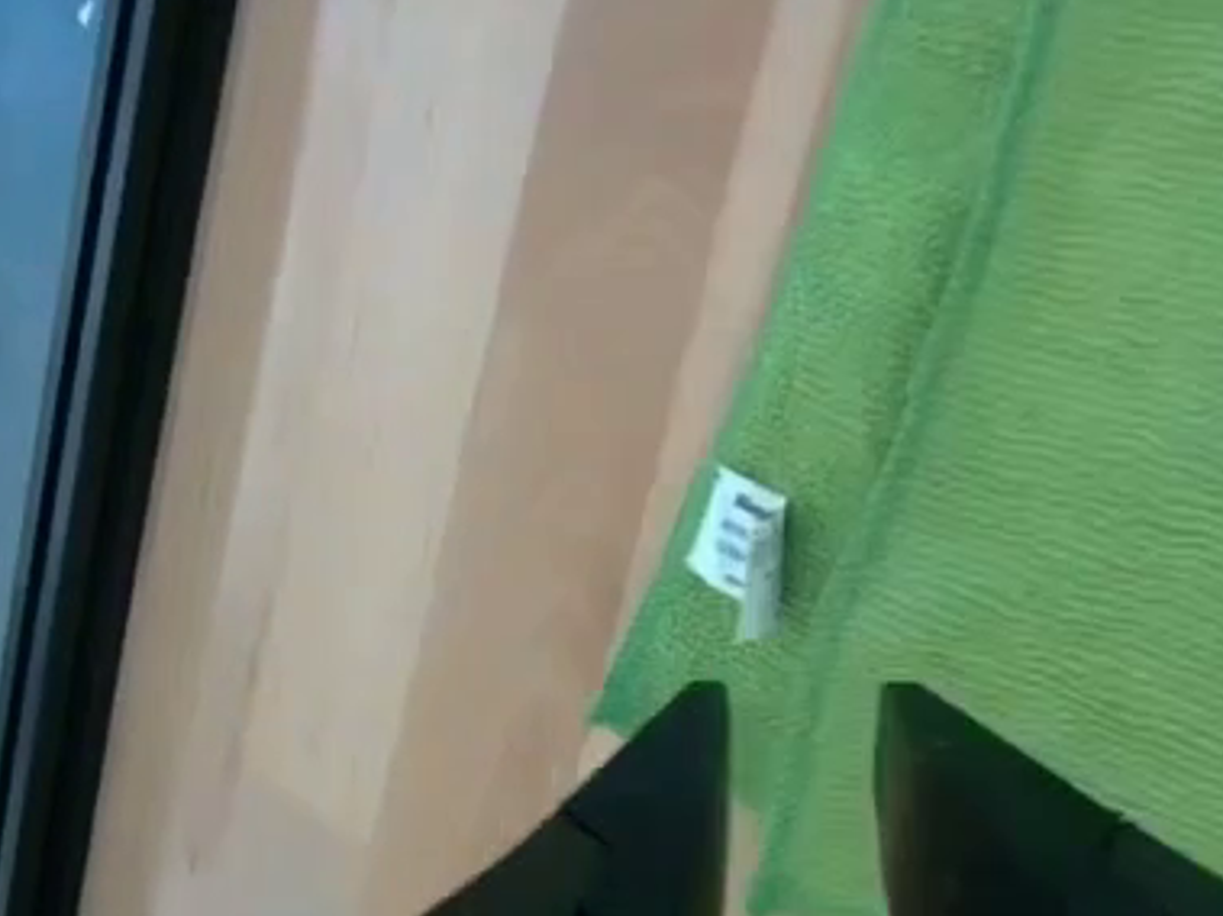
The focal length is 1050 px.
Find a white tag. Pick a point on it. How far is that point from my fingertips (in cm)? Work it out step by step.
Where the fingertips would meet: at (812, 740), depth ≈ 11.0 cm
White tag: at (734, 556), depth ≈ 19.3 cm
Forward = object depth - fingertip depth = 19.3 - 11.0 = 8.3 cm
Right of the fingertips ≈ -0.7 cm
Down from the fingertips ≈ -1.9 cm
Straight-line distance = √(forward² + right² + down²) = √(8.3² + (-0.7)² + (-1.9)²) = 8.5 cm
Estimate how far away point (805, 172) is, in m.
0.185
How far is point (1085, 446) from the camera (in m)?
0.163
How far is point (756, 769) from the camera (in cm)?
19.2
